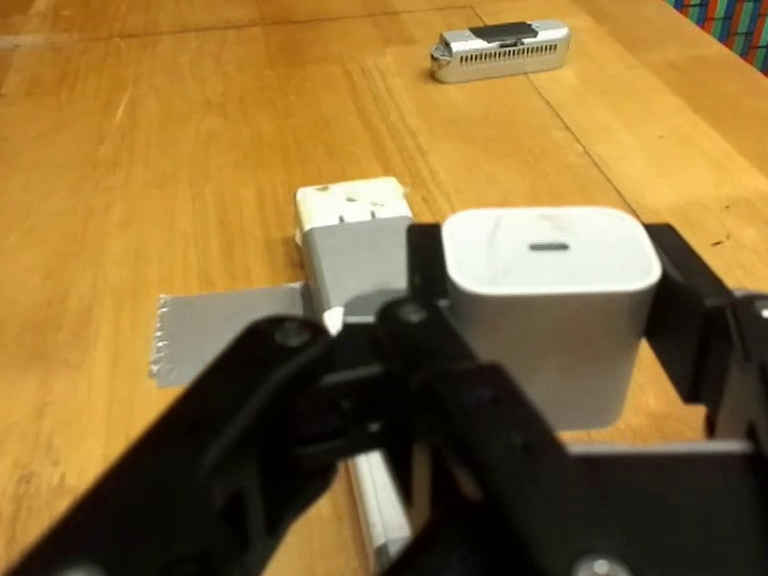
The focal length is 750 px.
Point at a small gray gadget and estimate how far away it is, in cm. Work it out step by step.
Pixel: (504, 49)
Edges: (431, 59), (569, 40)
Apparent span = √((569 - 431)² + (59 - 40)²) = 139 px
True span ≈ 8.7 cm
Depth = focal length · true span / apparent span = 750 · 8.7 / 139 = 46.9 cm
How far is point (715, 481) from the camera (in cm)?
9.4
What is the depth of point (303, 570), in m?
0.209
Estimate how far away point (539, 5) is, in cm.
55.5
